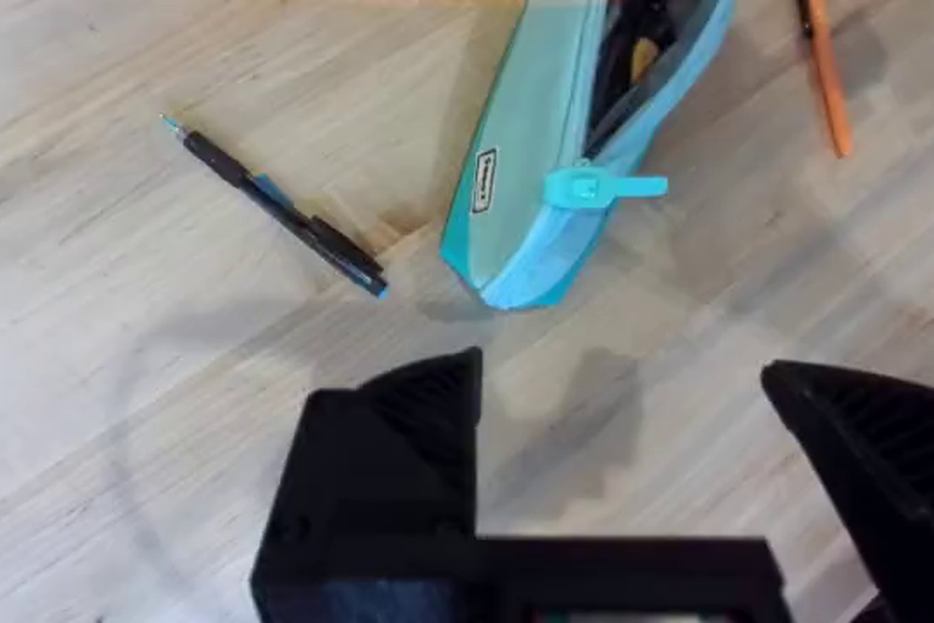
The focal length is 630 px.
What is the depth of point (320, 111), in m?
0.352
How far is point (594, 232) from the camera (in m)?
0.349
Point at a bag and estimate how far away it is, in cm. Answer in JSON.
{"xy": [582, 101], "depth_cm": 28.5}
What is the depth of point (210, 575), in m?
0.322
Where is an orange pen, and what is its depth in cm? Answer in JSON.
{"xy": [812, 28], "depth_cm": 42.4}
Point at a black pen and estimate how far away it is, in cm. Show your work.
Pixel: (312, 231)
Edges: (161, 117), (386, 287)
Size in the image = √((386 - 161)² + (287 - 117)²) = 282 px
Actual size ≈ 14.8 cm
Distance from the camera = focal length · actual size / size in the image = 630 · 14.8 / 282 = 33.1 cm
